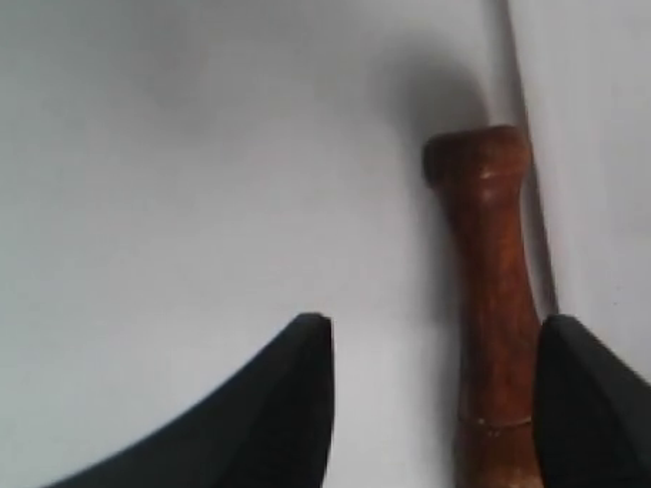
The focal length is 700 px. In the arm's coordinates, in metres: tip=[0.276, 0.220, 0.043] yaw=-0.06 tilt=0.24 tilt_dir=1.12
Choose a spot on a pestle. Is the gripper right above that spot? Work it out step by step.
Pestle: at (488, 321)
Spot straight below the gripper: (408, 304)
Gap right in the picture ≈ 0.016 m
Gap up in the picture ≈ 0.002 m
Picture right, in the arm's axes = (cos(yaw), sin(yaw)) = (cos(-0.06), sin(-0.06)) = (0.998, -0.060)
Picture up, in the arm's axes = (-sin(yaw), cos(yaw)) = (0.060, 0.998)
Move = gap right × picture right + gap up × picture up = 0.016 × (0.998, -0.060) + 0.002 × (0.060, 0.998) = (0.016, 0.001) m
Target = tip + move = (0.276, 0.220) + (0.016, 0.001) = (0.292, 0.221) m
Length of the move = √(0.016² + 0.001²) = 0.016 m
Lined up (within 0.02 m)? 0.016 < 0.02, so yes
